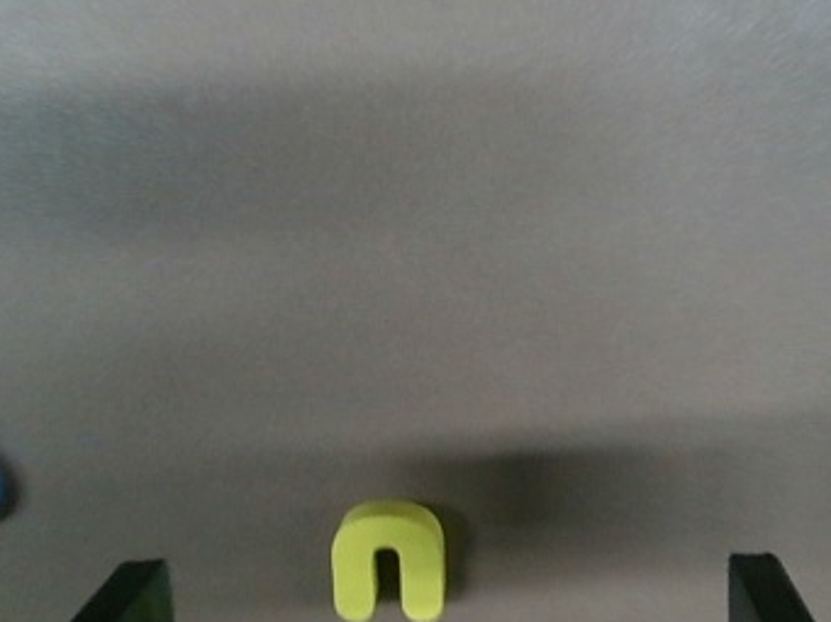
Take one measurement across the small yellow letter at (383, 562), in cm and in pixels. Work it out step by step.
Actual size: about 2.4 cm
Edges: (332, 562), (444, 562)
Apparent size = 444 - 332 = 112 px
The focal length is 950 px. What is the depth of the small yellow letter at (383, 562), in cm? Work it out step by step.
Distance from the camera = focal length * actual size / apparent size = 950 * 2.4 / 112 = 20.4 cm
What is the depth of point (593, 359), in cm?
19.9
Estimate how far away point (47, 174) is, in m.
0.20
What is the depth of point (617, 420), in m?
0.20
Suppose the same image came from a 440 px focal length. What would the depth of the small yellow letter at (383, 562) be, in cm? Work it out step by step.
Distance from the camera = focal length * actual size / apparent size = 440 * 2.4 / 112 = 9.4 cm
